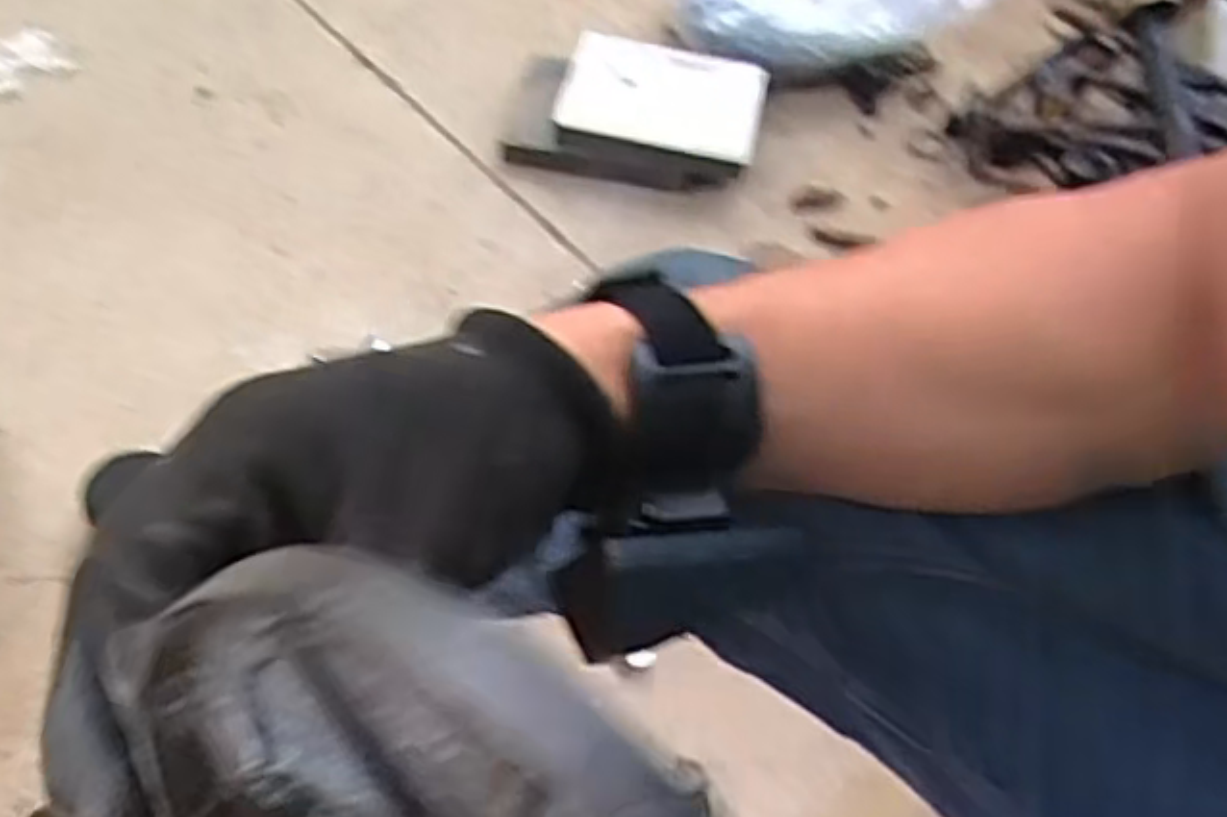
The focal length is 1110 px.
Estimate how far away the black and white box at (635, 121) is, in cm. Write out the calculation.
Opposite edges: (517, 92), (759, 133)
Physical size ≈ 24.9 cm
Size in pixels = sqrt((759 - 517)^2 + (133 - 92)^2) = 245 px
Distance = focal length * physical size / size in pixels = 1110 * 24.9 / 245 = 112.8 cm
